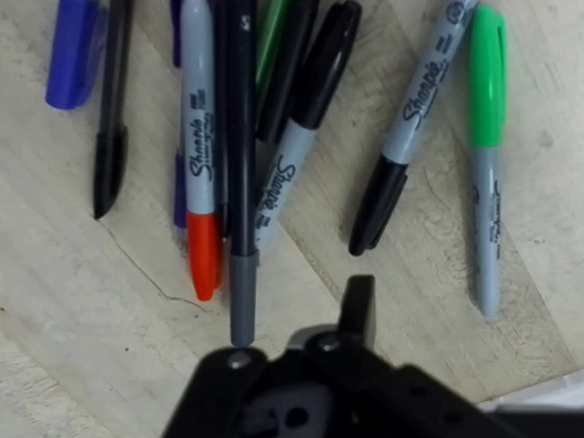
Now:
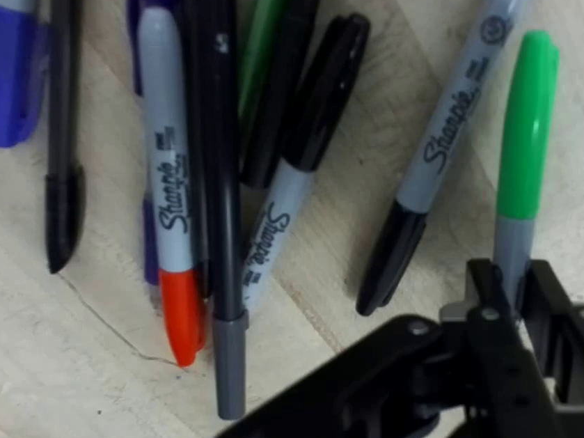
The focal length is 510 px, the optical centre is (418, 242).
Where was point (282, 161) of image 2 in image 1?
[290, 121]
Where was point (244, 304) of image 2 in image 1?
[256, 245]
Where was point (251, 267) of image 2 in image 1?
[262, 212]
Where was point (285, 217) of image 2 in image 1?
[291, 168]
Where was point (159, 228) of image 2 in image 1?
[188, 175]
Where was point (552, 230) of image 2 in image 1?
[511, 182]
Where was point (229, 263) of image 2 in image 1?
[244, 205]
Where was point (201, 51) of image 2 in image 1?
[228, 29]
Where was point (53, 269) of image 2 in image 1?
[96, 215]
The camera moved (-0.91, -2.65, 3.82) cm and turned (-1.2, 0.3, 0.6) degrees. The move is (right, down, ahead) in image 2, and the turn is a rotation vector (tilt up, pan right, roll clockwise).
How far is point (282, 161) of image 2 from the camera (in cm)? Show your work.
Match in image 1: (290, 121)
Lens distortion: small
Corrected for the turn = (290, 121) rotated by (1.2, -0.3, -0.6) degrees = (285, 111)
Disparity in y = 111 - 161 = -50 px
Pixels from centre = 111 - 242 = -131 px
Depth = (focal length · move down - pixels from centre · move ahead) / disparity = (510 · (-2.65) - (-131) · 3.82) / (-50) = (-1351.5 - (-500.42)) / (-50) = -851.08 / (-50) = 17.0 cm
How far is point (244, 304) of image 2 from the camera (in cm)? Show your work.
Match in image 1: (256, 245)
Lens distortion: small
Corrected for the turn = (256, 245) rotated by (1.2, -0.3, -0.6) degrees = (253, 236)
Disparity in y = 236 - 304 = -68 px
Pixels from centre = 236 - 242 = -6 px
Depth = (focal length · move down - pixels from centre · move ahead) / disparity = (510 · (-2.65) - (-6) · 3.82) / (-68) = (-1351.5 - (-22.92)) / (-68) = -1328.58 / (-68) = 19.5 cm
